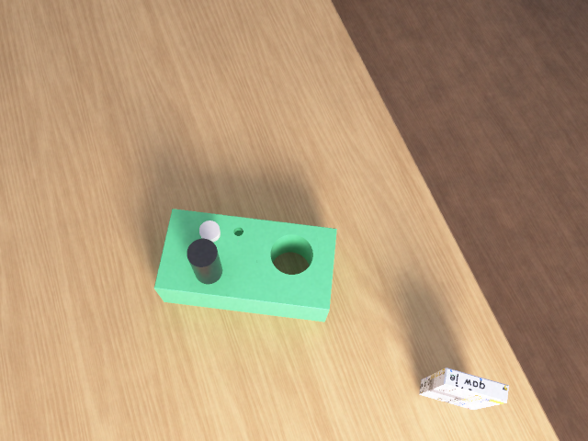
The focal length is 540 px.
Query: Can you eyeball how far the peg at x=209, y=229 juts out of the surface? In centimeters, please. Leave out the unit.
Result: 0.7
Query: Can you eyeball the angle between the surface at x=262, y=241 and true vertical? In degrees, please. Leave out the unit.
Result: 90
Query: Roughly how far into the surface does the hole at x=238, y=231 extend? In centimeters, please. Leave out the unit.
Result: 0.7
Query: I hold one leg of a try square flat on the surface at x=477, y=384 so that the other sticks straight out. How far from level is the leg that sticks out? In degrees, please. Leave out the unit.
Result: 90
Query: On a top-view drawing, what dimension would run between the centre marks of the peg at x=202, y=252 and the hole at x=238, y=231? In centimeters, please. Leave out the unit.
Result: 3.9
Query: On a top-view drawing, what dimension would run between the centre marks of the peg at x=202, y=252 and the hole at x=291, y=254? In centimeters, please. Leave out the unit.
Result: 6.6
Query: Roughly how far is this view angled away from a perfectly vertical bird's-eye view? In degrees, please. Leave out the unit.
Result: 23
